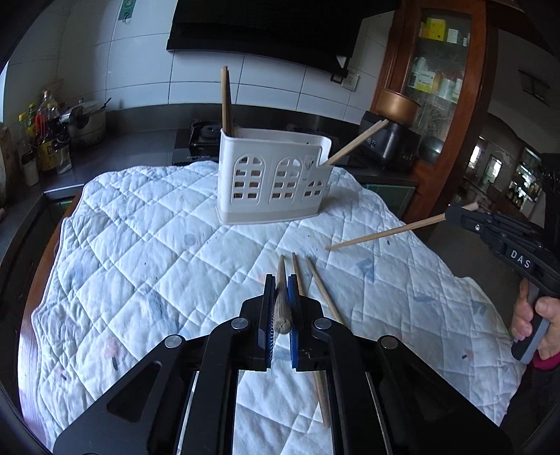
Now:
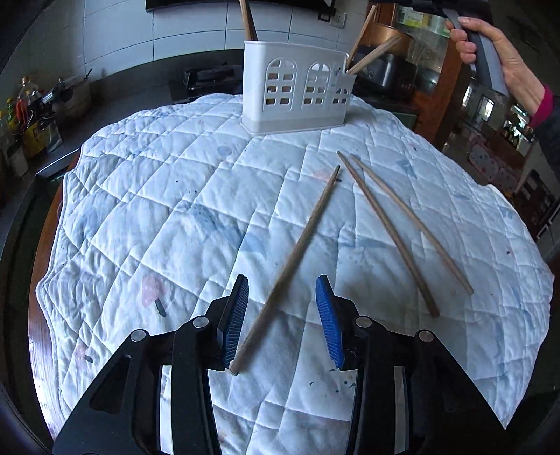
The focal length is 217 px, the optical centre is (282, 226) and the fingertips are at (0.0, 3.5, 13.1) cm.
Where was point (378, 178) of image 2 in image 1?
[323, 286]
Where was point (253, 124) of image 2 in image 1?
[222, 214]
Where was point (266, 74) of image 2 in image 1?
[234, 170]
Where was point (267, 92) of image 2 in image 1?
[235, 186]
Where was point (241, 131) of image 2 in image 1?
[212, 217]
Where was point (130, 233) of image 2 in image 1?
[103, 300]
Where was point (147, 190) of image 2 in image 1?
[122, 264]
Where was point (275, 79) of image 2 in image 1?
[243, 175]
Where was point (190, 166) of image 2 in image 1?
[158, 249]
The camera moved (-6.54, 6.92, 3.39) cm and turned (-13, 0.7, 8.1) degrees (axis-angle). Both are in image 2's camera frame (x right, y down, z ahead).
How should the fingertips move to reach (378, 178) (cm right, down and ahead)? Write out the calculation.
Match in image 1: (323, 286)
Lens distortion: too large to triangulate
Depth by eye ≈ 25.2 cm
Right of the camera ≈ 12.2 cm
Down from the camera ≈ -6.1 cm
Offset = (right, down, depth) - fingertips = (12.2, -6.1, 25.2) - (0.0, 3.5, 13.1) = (12.2, -9.6, 12.1) cm
Between the fingers? no
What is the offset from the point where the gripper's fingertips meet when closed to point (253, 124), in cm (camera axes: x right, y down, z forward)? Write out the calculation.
Match in image 1: (222, 214)
Lens distortion: too large to triangulate
Depth by eye ≈ 29.3 cm
Right of the camera ≈ -4.3 cm
Down from the camera ≈ -15.1 cm
Offset = (right, down, depth) - fingertips = (-4.3, -15.1, 29.3) - (0.0, 3.5, 13.1) = (-4.3, -18.6, 16.2) cm
Between the fingers? no
